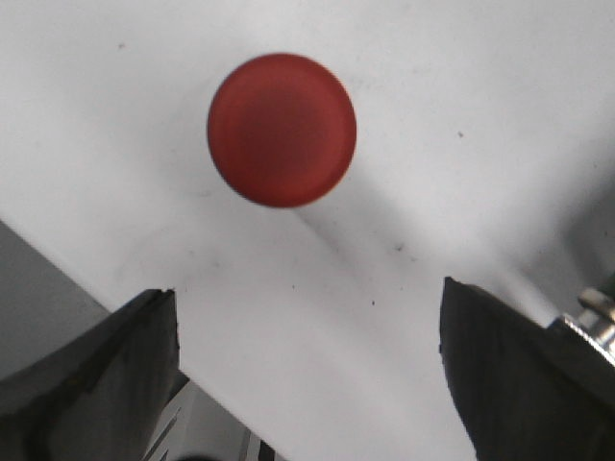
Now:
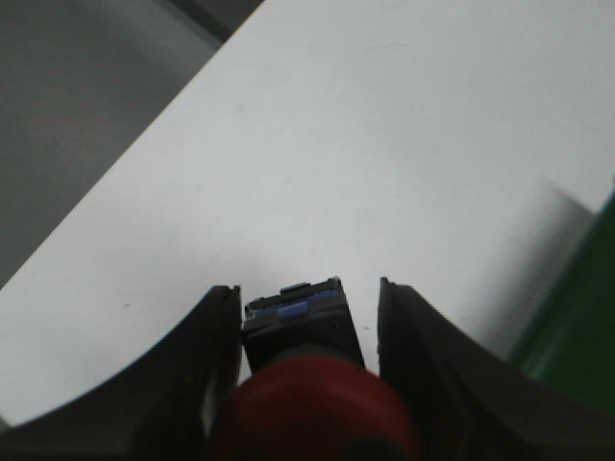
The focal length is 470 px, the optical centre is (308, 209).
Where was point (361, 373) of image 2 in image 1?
on the gripper
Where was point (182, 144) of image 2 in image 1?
out of view
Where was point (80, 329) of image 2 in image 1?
[69, 77]
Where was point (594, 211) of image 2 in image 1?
out of view
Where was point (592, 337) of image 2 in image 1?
out of view
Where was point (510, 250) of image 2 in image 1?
out of view
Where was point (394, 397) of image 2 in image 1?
on the gripper
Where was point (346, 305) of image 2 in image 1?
moved
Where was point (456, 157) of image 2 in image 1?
out of view
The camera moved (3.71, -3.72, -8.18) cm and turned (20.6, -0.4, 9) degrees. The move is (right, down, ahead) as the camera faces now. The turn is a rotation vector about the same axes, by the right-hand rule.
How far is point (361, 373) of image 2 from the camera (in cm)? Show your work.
In image 1: it moves with the camera, so can't triangulate
Depth by eye: about 9.7 cm
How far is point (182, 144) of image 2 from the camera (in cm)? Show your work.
In image 1: out of view, so can't triangulate
Depth by eye: about 29.4 cm
